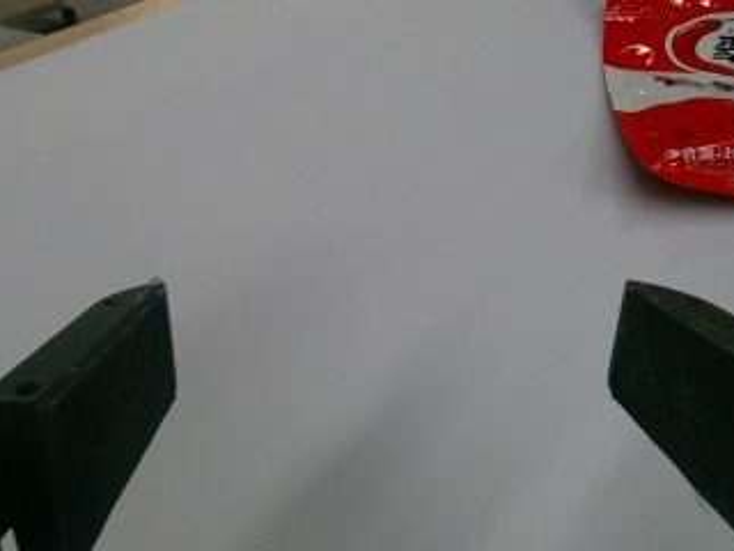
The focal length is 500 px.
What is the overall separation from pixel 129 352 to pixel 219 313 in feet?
0.385

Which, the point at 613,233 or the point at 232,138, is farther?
the point at 232,138

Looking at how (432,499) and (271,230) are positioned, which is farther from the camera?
(271,230)

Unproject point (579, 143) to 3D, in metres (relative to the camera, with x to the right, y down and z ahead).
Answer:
(0.105, -0.065, 0.252)

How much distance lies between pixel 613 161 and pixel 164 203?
215 millimetres

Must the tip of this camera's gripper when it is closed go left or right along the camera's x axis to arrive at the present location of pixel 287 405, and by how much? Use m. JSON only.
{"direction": "left", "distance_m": 0.030}

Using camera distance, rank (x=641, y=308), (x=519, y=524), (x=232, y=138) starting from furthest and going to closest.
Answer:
(x=232, y=138)
(x=519, y=524)
(x=641, y=308)

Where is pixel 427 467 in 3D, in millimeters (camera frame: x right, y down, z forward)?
(18, 59, 153)

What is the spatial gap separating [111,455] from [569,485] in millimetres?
129

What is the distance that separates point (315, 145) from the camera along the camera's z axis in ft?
0.850

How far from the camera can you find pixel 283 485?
15.0cm

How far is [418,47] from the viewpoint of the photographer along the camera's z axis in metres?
0.323

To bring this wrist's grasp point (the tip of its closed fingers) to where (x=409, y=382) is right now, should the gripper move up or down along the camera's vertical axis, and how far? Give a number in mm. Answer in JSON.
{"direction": "down", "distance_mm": 29}

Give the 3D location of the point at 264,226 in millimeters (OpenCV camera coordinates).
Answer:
(-46, -22, 222)

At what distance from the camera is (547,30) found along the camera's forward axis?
33.0 centimetres

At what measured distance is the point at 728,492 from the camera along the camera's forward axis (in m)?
0.075

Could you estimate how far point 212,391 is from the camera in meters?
0.171

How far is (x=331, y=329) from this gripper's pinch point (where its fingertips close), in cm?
7.5

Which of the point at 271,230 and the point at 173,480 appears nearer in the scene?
the point at 173,480

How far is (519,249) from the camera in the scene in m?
0.209

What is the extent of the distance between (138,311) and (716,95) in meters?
0.284

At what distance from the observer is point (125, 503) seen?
0.147m

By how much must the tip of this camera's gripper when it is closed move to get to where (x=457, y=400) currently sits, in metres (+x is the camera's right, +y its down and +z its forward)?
(0.027, 0.034, 0.053)

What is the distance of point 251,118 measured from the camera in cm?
27.8

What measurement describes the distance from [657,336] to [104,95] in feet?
1.069

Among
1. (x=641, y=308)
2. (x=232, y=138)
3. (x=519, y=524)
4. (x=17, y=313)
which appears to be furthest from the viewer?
(x=232, y=138)

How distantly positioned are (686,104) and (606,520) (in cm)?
19.7
